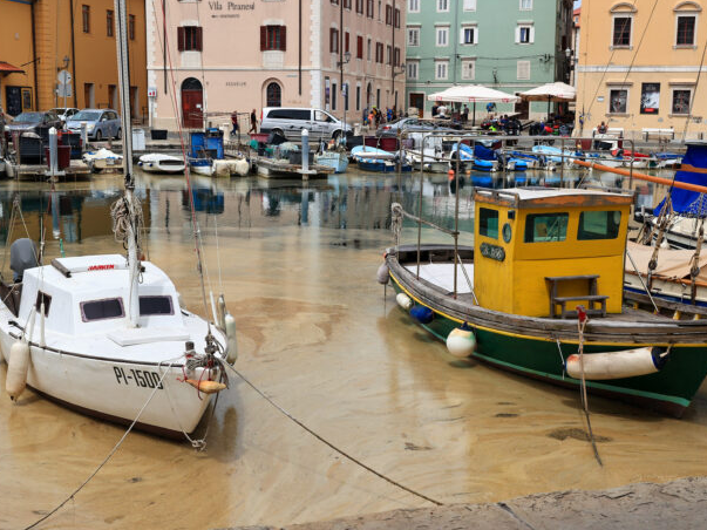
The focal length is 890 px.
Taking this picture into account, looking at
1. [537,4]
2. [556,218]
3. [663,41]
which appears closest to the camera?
[556,218]

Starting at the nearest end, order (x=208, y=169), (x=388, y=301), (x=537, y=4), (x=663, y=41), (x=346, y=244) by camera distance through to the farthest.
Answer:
(x=388, y=301)
(x=346, y=244)
(x=208, y=169)
(x=663, y=41)
(x=537, y=4)

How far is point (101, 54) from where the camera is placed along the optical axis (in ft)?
167

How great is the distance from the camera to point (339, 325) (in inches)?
561

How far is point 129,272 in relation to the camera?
1051 centimetres

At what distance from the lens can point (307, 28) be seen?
47.5m

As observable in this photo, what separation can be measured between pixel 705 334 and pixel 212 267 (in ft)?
35.4

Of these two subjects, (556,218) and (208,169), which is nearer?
(556,218)

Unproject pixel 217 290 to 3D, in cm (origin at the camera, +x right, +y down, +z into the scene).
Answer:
(-244, 45, 1596)

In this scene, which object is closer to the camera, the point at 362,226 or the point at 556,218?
the point at 556,218

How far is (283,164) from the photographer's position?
35489mm

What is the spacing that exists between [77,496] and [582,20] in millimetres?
43855

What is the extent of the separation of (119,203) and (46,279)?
1339 mm

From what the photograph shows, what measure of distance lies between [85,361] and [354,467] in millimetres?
3098

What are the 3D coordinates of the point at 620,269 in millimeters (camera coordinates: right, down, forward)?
(3399, 52, 11294)

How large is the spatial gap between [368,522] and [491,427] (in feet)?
13.2

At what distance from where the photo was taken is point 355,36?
54083 millimetres

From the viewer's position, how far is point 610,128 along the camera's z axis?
156 ft

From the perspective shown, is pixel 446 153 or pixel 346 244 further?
pixel 446 153

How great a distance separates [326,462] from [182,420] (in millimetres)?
1545

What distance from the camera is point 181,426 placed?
30.2 feet

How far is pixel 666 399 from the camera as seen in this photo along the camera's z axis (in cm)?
1024

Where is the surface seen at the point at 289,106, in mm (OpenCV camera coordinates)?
(-3534, -8706, 48685)
